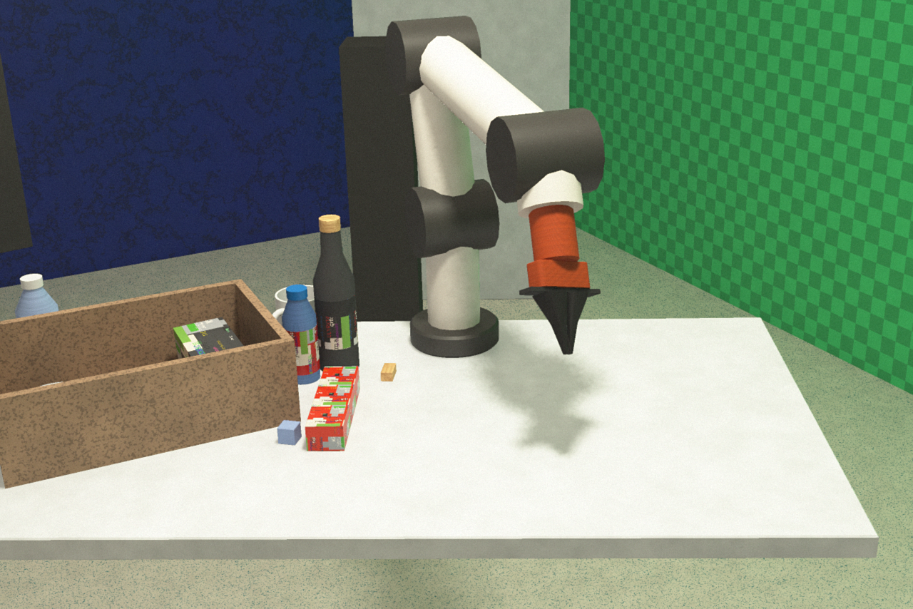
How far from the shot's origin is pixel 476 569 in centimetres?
289.1

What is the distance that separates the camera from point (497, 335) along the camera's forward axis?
180.5cm

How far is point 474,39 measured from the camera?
66.51 inches

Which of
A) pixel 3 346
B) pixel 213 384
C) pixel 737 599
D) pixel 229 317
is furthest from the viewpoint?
pixel 737 599

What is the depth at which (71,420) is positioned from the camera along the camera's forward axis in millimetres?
1451

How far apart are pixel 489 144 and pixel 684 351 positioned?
512 mm

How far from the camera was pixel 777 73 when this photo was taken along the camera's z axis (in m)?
3.980

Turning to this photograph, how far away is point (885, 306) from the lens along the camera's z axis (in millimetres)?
3738

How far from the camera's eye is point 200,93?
4922 mm

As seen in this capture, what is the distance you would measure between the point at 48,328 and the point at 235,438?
33.2 centimetres

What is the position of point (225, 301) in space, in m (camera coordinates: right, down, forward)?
(-0.344, -0.005, 1.751)

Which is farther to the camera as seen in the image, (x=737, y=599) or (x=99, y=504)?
(x=737, y=599)

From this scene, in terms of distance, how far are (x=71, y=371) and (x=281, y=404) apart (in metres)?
0.342

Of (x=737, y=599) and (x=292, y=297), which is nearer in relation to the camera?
(x=292, y=297)

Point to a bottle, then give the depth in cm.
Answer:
(334, 300), 168.2 cm

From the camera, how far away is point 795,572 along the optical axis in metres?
2.843

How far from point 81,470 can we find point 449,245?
23.55 inches

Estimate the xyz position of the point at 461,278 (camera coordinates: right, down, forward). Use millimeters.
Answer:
(8, -39, 1749)
